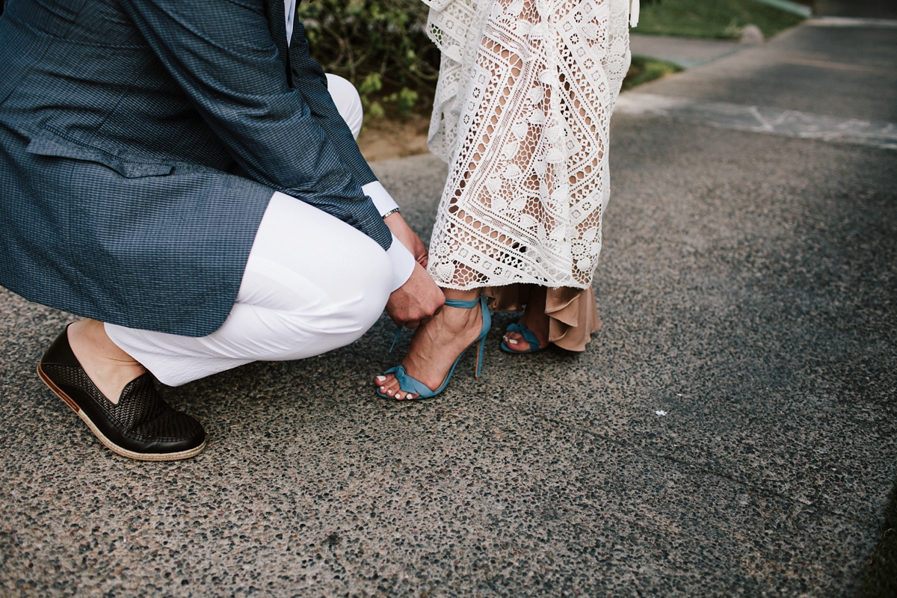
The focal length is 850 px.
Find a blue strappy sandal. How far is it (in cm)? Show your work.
Position in the image: (423, 387)
Edge pixels: (385, 398), (488, 312)
Size in the image = √((488 - 385)² + (398 - 312)²) = 134 px
True size ≈ 22.7 cm
Depth = focal length · true size / size in the image = 850 · 22.7 / 134 = 144.0 cm
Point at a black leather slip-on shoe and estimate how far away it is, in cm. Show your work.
Position in the image: (125, 417)
Edge pixels: (39, 363), (197, 453)
Size in the image = √((197 - 39)² + (453 - 363)²) = 182 px
True size ≈ 27.1 cm
Depth = focal length · true size / size in the image = 850 · 27.1 / 182 = 126.6 cm
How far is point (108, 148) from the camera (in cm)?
112.4
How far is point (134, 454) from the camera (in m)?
1.263
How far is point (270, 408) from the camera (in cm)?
140.7
